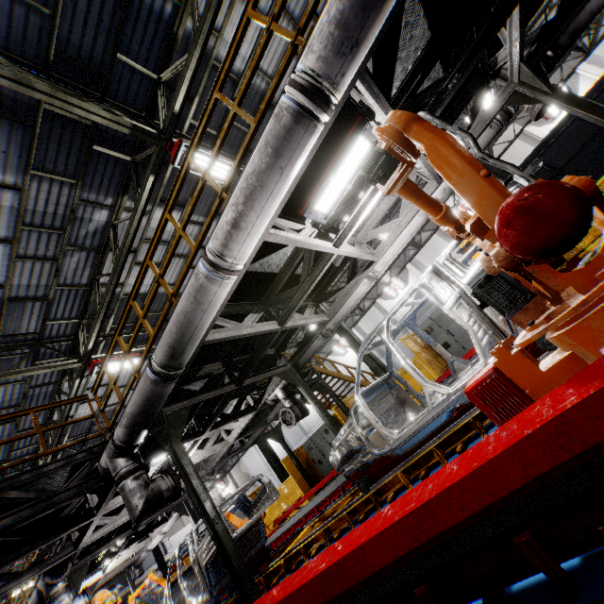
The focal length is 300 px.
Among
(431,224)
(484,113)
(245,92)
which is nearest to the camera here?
(245,92)

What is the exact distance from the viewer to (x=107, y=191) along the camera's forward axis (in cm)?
782

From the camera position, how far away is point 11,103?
224 inches

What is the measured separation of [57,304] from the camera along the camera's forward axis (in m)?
9.13

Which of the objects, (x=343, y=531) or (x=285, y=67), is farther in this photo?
(x=343, y=531)

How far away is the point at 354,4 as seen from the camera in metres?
2.46

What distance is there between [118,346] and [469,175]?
13.5 meters

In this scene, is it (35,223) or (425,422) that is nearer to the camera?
(425,422)

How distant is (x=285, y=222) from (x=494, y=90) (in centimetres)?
1963

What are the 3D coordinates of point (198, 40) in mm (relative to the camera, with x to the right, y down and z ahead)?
(-2009, -5091, 5871)

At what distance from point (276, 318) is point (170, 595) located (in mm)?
7744

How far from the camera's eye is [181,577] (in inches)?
288

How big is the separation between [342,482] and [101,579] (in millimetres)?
13185

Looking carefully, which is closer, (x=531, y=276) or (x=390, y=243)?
(x=531, y=276)

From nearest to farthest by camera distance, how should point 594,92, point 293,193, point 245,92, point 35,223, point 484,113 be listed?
point 245,92
point 293,193
point 484,113
point 35,223
point 594,92

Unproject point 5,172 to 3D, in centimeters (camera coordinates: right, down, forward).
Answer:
(-620, -271, 631)

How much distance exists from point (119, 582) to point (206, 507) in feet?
53.6

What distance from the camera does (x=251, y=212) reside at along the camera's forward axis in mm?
3277

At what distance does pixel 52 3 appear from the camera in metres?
5.19

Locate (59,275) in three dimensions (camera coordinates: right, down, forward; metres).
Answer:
(-6.86, -0.76, 8.56)

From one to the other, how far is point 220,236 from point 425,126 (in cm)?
231

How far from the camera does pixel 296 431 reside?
111 ft

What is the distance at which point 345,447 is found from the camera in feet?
15.4
